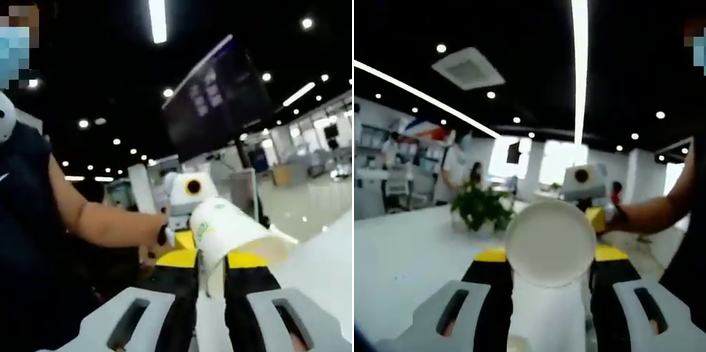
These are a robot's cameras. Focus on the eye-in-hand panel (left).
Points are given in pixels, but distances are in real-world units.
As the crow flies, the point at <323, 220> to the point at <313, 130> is 4.176 m.
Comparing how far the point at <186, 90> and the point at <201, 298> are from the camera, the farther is the point at <186, 90>.
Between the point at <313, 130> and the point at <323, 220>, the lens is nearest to the point at <323, 220>.
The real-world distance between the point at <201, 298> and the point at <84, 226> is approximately 0.462 m.
